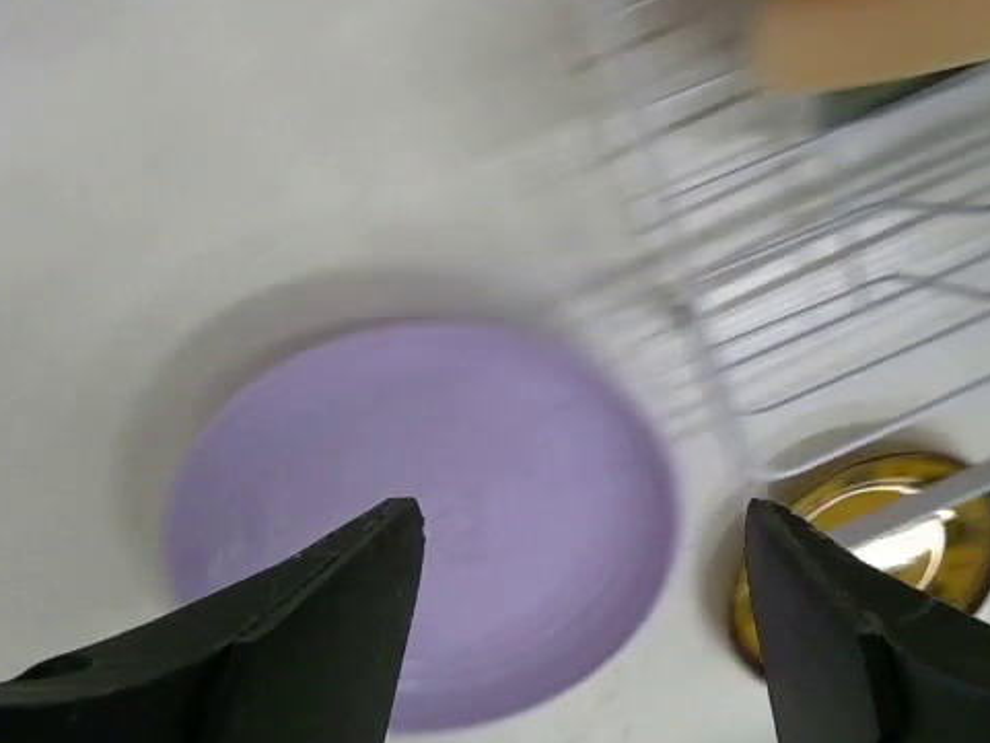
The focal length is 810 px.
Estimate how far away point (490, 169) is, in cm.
27.1
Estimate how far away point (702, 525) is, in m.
0.372
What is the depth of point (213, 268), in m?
0.267
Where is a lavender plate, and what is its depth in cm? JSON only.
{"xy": [536, 472], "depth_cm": 33.5}
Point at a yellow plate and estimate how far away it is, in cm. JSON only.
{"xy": [947, 554], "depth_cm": 40.2}
